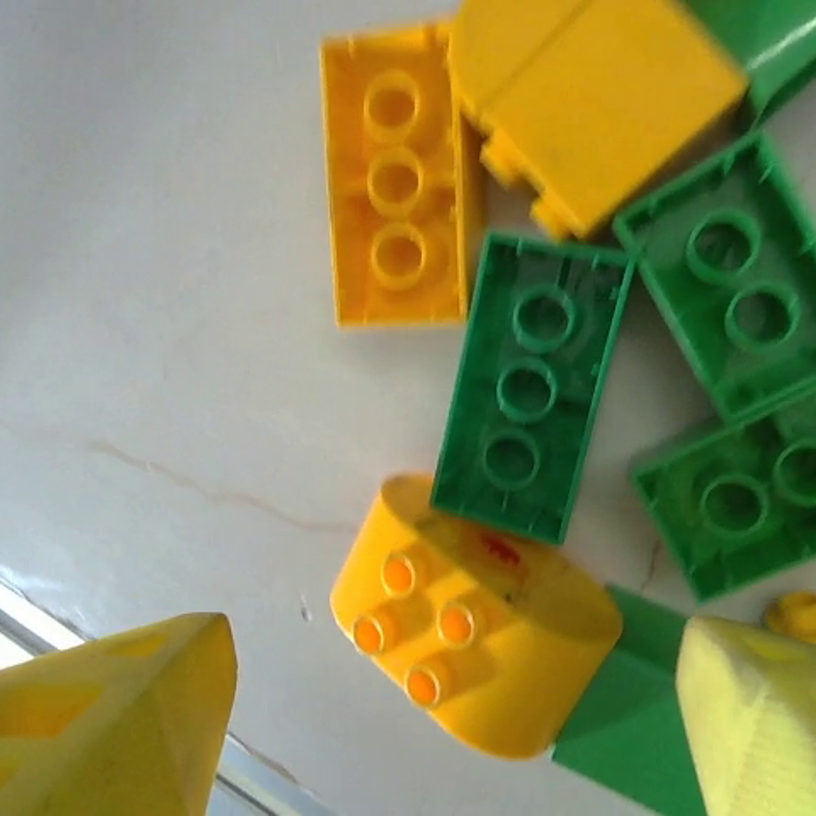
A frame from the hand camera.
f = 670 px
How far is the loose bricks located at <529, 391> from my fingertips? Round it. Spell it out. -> seven centimetres
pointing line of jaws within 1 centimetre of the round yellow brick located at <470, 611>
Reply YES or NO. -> NO
